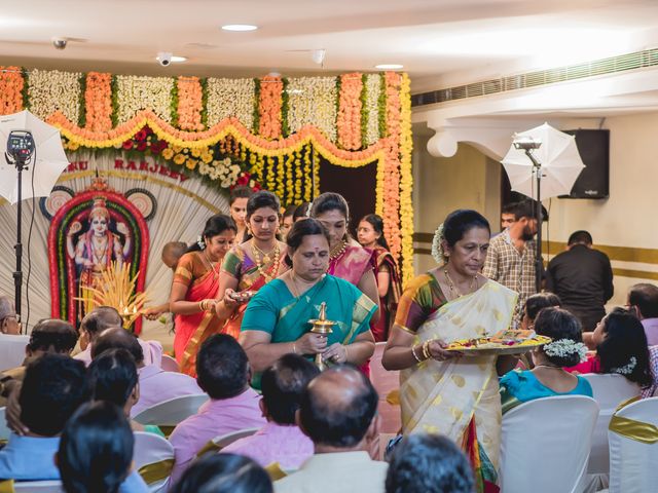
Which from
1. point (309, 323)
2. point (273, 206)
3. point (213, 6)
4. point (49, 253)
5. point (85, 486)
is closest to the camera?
point (85, 486)

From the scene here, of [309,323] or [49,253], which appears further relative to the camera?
[49,253]

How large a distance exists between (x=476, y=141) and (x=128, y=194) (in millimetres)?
3692

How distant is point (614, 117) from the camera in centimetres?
1012

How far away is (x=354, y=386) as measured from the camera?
2463mm

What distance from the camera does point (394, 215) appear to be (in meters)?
9.48

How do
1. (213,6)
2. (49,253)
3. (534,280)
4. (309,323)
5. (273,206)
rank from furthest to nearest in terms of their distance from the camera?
(49,253)
(534,280)
(213,6)
(273,206)
(309,323)

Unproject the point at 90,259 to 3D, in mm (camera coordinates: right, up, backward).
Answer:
(-2433, -131, -10453)

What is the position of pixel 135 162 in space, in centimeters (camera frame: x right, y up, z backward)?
(-203, 88, -1069)

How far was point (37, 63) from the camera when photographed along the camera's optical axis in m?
9.88

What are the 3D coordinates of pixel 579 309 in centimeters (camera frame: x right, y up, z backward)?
(206, -52, -841)

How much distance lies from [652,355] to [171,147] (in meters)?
6.71

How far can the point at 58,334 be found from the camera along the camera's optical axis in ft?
14.4

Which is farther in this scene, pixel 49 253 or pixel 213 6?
pixel 49 253

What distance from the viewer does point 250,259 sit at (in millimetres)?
5273

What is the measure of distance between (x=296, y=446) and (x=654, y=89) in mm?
5286

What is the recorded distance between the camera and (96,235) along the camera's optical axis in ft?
34.4

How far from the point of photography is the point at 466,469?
6.66ft

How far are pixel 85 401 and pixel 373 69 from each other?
765cm

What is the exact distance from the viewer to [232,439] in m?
3.40

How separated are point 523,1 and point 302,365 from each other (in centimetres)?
377

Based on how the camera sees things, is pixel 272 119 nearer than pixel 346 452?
No

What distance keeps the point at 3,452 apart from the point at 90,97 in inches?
260
